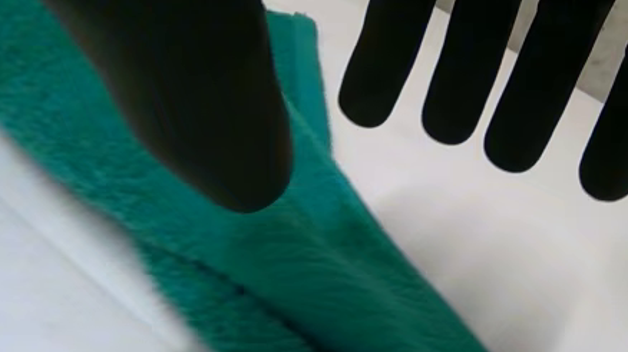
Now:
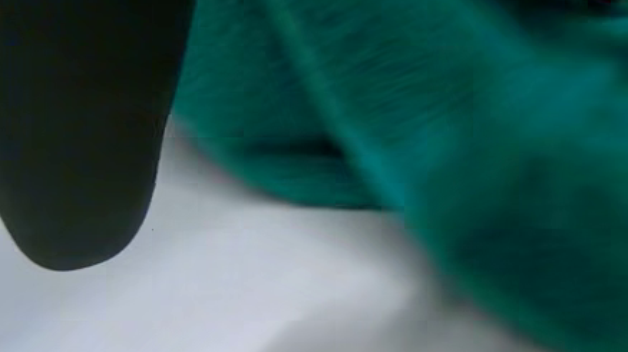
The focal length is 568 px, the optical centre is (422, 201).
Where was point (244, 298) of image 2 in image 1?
out of view
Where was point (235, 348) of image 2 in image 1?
out of view
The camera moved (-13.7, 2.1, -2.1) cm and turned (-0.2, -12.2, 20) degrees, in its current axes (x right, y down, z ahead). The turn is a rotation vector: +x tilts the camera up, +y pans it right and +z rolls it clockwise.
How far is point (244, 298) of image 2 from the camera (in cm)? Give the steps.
Same point in image 1: out of view, so can't triangulate
Depth ≈ 18.9 cm
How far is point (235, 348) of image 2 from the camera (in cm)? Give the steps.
Same point in image 1: out of view, so can't triangulate
Depth ≈ 17.5 cm
